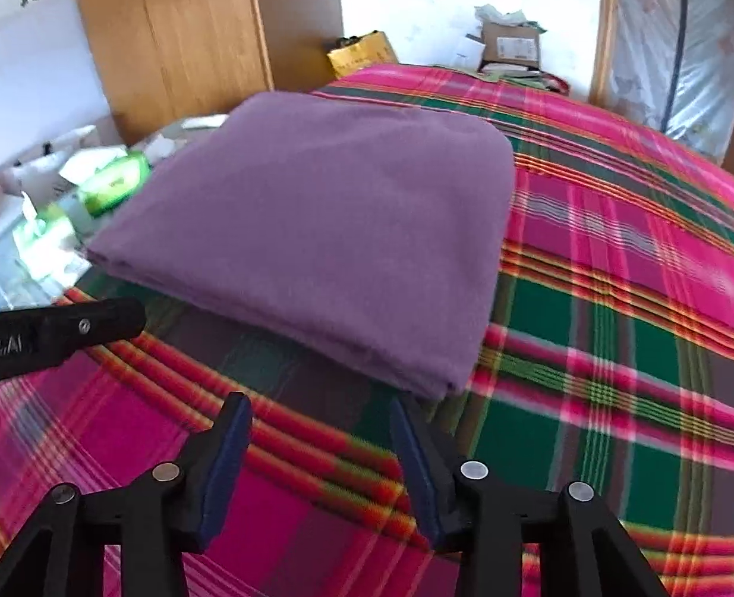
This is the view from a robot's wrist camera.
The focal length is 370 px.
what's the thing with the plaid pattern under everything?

a plaid cloth covering the surface

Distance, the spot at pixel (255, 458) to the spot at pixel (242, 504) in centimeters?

2.0 cm

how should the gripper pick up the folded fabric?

pinch the near folded edge, lift gently

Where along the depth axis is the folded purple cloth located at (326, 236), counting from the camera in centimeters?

15.3 cm

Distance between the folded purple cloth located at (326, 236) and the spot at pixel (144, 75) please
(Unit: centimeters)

130.5 cm

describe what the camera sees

A black two-fingered gripper is in front of a folded purple cloth lying on a pink and green plaid covering, with wooden furniture and assorted clutter in the background.

